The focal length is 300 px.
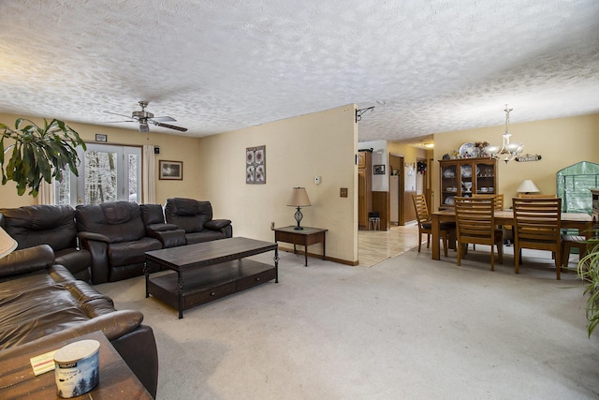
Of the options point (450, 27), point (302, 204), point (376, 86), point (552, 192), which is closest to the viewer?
point (450, 27)

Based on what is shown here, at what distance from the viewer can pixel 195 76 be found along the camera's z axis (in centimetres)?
322

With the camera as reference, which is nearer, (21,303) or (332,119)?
(21,303)

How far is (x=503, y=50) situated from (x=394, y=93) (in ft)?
4.30

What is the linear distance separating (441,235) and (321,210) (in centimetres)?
194

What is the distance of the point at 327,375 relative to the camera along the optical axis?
6.10ft

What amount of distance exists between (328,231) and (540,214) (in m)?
2.74

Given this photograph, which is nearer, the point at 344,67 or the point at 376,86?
the point at 344,67

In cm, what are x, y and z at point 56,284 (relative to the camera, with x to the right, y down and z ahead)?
(-188, 65, 229)

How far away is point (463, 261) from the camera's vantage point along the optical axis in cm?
446

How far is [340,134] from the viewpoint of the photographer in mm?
4438

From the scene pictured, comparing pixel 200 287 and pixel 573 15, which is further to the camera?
pixel 200 287

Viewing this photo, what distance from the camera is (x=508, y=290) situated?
3271mm

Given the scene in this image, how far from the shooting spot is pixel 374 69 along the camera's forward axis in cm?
303

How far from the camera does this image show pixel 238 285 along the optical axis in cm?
315

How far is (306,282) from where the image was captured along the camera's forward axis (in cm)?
361

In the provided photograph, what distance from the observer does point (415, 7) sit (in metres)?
1.98

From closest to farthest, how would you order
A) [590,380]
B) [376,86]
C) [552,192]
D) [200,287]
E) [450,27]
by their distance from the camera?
1. [590,380]
2. [450,27]
3. [200,287]
4. [376,86]
5. [552,192]

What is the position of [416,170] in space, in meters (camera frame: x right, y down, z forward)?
(3.51, -0.87, 8.89)

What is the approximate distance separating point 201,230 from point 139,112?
208 cm

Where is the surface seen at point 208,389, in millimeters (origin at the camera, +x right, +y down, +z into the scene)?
(-535, 1108, 1731)

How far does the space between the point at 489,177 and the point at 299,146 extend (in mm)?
4039

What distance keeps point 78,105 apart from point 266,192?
126 inches
